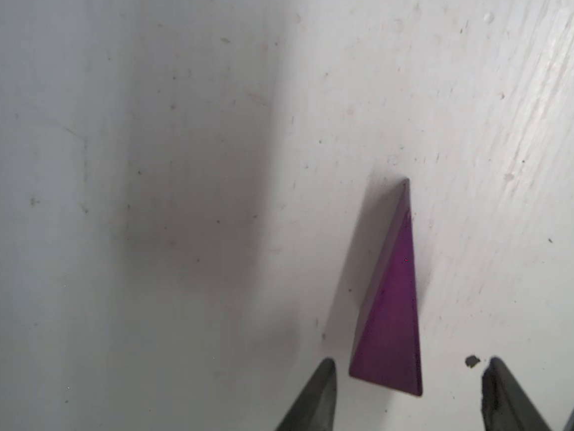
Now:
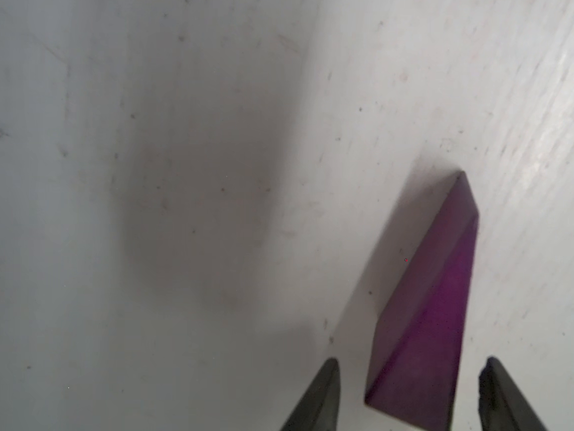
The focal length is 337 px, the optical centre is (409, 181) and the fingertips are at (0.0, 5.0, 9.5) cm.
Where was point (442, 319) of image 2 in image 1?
[397, 294]
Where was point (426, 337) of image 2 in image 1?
[387, 310]
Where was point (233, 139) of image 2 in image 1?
[222, 179]
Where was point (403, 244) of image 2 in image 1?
[371, 245]
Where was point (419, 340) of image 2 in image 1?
[382, 314]
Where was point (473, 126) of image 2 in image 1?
[411, 142]
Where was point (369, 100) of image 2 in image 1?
[326, 133]
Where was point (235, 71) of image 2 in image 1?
[218, 126]
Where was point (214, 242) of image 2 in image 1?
[214, 266]
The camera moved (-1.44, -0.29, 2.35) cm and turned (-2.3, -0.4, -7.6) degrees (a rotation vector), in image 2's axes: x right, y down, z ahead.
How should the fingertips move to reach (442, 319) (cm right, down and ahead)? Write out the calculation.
Match in image 1: (397, 294)
Lens distortion: small
With the camera's turn undone = (397, 294) rotated by (2.3, 0.4, 7.6) degrees = (386, 277)
Disparity in x = 386 - 442 = -56 px
Pixels from centre = 386 - 409 = -23 px
Depth = (focal length × move right - pixels from centre × move ahead) / disparity = (337 × (-1.44) - (-23) × 2.35) / (-56) = (-485.28 - (-54.05)) / (-56) = -431.23 / (-56) = 7.7 cm
Right of the camera ≈ 0.8 cm
Down from the camera ≈ 2.9 cm
From the fingertips = (right, down, depth) - fingertips = (0.8, 2.9, 7.7) - (0.0, 5.0, 9.5) = (0.8, -2.1, -1.8) cm
Between the fingers? no
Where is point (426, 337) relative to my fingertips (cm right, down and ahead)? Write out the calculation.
Match in image 1: (387, 310)
Lens distortion: small
With the camera's turn undone = (387, 310) rotated by (2.3, 0.4, 7.6) degrees = (374, 291)
Disparity in x = 374 - 426 = -52 px
Pixels from centre = 374 - 409 = -35 px
Depth = (focal length × move right - pixels from centre × move ahead) / disparity = (337 × (-1.44) - (-35) × 2.35) / (-52) = (-485.28 - (-82.25)) / (-52) = -403.03 / (-52) = 7.8 cm
Right of the camera ≈ 0.4 cm
Down from the camera ≈ 3.4 cm
From the fingertips = (right, down, depth) - fingertips = (0.4, 3.4, 7.8) - (0.0, 5.0, 9.5) = (0.4, -1.6, -1.7) cm
Between the fingers? no
